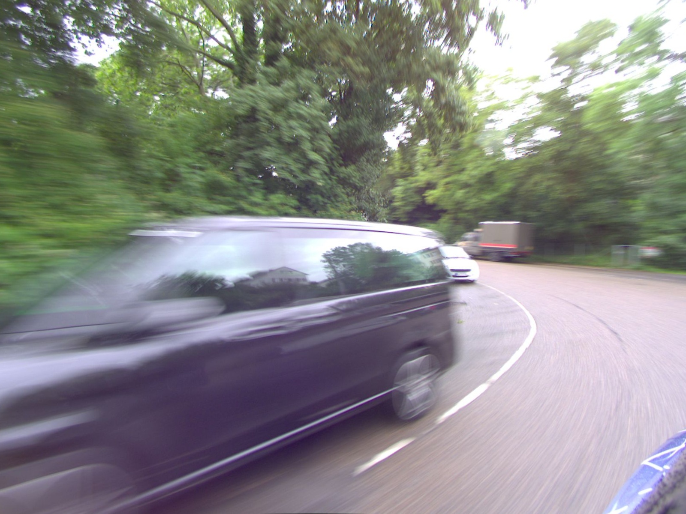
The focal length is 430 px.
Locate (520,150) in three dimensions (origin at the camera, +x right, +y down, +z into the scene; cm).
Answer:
(1364, -792, 3379)

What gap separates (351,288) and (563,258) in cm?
3500

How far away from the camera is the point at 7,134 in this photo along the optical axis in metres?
5.38

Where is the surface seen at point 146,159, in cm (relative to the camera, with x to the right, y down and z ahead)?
(-523, -250, 1097)

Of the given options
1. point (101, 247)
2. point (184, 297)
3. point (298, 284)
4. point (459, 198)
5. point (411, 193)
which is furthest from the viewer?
point (411, 193)

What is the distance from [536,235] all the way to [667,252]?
32.9 ft

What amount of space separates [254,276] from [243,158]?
30.9ft

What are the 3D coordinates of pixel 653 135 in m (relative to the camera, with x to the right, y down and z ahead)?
(16.37, -6.22, 23.63)

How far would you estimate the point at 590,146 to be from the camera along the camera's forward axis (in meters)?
30.3

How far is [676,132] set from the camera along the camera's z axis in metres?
25.6

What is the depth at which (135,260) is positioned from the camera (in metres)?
2.34

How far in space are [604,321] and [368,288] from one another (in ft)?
26.6

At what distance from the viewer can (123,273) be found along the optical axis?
2.24 meters

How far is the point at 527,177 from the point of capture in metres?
35.8

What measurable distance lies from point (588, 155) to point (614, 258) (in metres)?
8.25

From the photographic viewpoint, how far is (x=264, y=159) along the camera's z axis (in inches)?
432

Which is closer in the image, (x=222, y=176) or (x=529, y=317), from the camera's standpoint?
(x=529, y=317)

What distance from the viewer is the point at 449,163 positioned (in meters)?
41.5

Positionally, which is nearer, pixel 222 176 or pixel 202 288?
pixel 202 288

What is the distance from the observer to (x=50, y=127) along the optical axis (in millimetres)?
5459

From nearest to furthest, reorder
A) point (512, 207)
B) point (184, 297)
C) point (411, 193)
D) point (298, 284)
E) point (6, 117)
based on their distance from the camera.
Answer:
point (298, 284) < point (184, 297) < point (6, 117) < point (512, 207) < point (411, 193)

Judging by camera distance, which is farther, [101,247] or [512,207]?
[512,207]

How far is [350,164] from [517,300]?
21.3ft
